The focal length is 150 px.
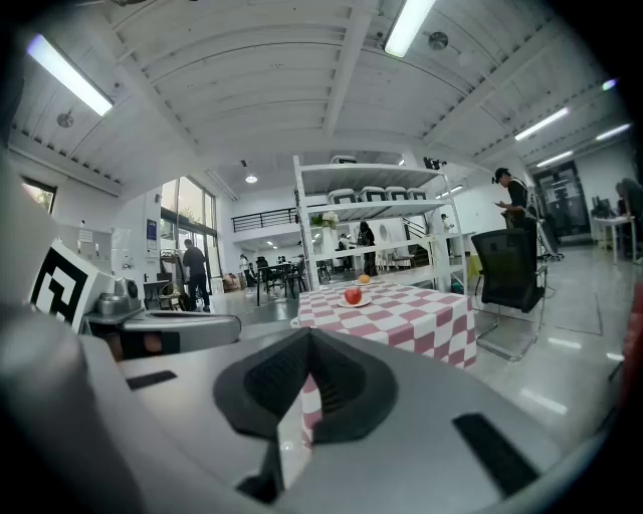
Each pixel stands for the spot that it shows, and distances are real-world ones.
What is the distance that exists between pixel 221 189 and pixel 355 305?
7.22m

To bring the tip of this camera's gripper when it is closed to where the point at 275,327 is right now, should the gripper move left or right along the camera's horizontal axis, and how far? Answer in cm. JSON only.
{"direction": "left", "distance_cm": 47.2}

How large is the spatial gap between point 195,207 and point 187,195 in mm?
549

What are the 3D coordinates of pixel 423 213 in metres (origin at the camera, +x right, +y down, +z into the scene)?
(1.701, -0.684, 2.084)

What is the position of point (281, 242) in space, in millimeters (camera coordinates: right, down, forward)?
(-1431, -565, 6142)

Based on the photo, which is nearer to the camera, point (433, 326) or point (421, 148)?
point (433, 326)

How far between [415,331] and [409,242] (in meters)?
1.28

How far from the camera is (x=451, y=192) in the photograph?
5.080 ft

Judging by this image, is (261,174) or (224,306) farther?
(261,174)

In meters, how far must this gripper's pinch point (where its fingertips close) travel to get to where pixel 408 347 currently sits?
0.43

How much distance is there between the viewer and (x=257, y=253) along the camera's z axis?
609.4cm

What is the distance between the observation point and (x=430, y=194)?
83.55 inches

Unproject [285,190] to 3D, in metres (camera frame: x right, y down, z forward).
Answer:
(-1.367, -2.937, 6.379)

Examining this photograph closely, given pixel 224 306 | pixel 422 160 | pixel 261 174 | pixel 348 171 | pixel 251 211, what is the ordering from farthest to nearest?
pixel 251 211 → pixel 261 174 → pixel 224 306 → pixel 422 160 → pixel 348 171

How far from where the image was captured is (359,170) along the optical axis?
1.42 meters

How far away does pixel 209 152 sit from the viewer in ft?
5.60

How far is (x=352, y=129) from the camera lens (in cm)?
195.2

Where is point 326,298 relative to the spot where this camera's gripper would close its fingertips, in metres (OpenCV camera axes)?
(0.061, 0.192, 0.748)

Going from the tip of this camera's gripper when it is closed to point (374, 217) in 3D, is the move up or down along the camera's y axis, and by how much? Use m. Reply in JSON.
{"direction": "up", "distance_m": 0.574}

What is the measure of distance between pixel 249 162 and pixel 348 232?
470.3 cm

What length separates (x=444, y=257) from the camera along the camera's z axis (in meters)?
1.98

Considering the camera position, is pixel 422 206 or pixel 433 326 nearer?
pixel 433 326

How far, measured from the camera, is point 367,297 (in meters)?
0.69

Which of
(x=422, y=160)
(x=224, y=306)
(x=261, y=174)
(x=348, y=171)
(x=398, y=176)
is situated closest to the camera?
(x=348, y=171)

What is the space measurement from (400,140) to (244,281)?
6418 mm

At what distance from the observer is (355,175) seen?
1.52m

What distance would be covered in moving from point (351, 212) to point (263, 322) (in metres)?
1.80
